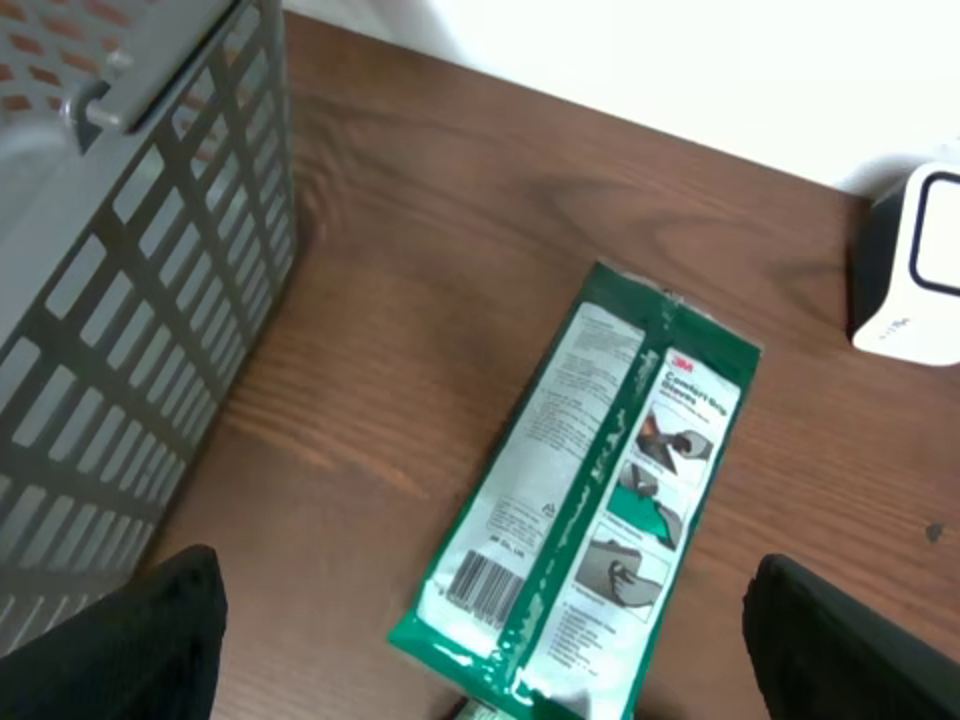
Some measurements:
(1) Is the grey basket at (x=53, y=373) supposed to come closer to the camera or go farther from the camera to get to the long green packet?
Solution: farther
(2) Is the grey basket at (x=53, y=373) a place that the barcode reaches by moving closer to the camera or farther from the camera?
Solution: closer
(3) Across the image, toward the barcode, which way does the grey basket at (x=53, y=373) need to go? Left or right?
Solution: right
